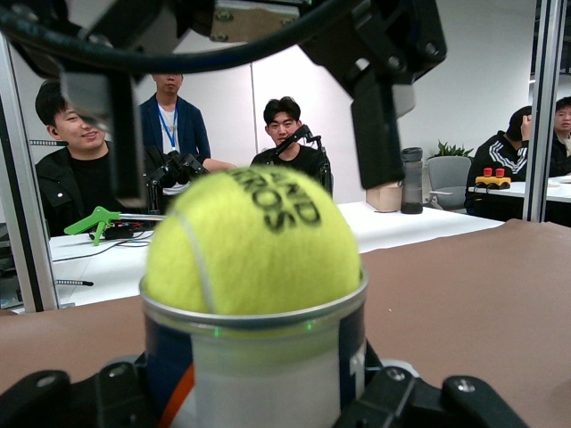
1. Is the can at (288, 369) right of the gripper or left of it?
Right.
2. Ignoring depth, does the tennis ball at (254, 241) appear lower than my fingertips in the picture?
No.
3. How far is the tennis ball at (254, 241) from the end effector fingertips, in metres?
Around 0.095 metres.
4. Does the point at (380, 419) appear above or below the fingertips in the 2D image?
Below.
